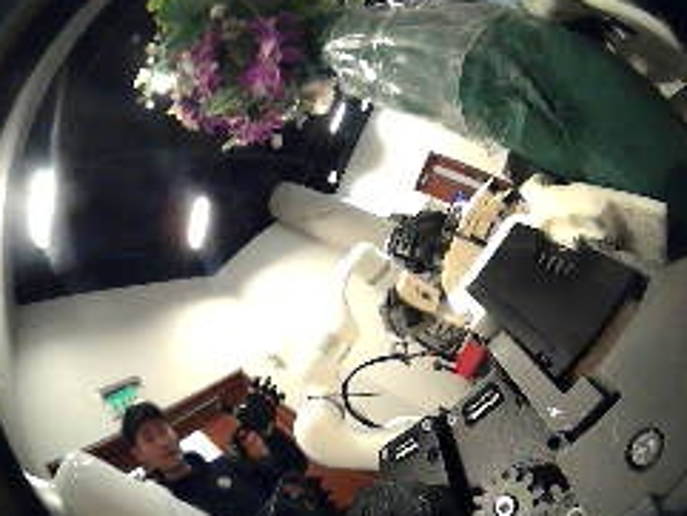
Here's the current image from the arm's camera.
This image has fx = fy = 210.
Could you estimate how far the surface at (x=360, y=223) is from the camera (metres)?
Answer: 2.65 metres
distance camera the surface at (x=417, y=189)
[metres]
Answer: 3.83 metres
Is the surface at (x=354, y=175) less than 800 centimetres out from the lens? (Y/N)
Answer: Y
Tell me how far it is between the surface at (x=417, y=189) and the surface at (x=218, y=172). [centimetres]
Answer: 327 centimetres
